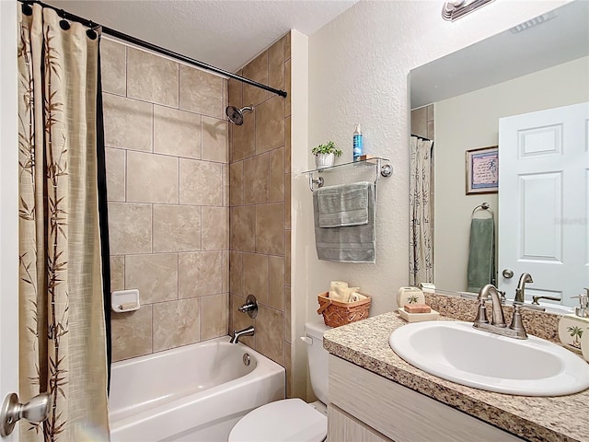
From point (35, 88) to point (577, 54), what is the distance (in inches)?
73.6

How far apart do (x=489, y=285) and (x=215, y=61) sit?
2153mm

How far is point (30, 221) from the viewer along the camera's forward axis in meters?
1.17

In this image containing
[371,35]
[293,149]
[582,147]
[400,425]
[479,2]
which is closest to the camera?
[400,425]

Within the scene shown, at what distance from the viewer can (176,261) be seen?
2.18 meters

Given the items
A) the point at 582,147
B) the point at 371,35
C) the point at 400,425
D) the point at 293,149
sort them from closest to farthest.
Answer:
the point at 400,425 → the point at 582,147 → the point at 371,35 → the point at 293,149

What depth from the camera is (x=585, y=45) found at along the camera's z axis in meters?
0.96

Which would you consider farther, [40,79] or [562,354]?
[40,79]

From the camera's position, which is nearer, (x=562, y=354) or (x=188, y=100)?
(x=562, y=354)

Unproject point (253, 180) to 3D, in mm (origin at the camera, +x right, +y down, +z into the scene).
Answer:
(-276, -270, 2180)

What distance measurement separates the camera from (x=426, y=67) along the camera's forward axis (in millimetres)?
1354

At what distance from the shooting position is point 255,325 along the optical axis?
7.08 feet

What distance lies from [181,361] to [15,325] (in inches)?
65.1

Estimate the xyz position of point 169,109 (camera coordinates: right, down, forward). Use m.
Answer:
(-0.83, -0.75, 2.16)

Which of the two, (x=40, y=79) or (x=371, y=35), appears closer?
(x=40, y=79)

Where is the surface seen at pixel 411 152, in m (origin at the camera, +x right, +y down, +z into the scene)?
(0.51, -0.30, 1.40)

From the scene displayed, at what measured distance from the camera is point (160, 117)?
6.95 ft

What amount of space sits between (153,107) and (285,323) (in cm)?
160

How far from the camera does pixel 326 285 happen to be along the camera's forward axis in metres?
1.82

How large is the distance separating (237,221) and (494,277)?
164 centimetres

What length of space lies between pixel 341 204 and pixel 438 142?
1.69ft

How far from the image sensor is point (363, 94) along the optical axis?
5.25 ft

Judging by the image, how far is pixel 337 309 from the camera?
5.01ft
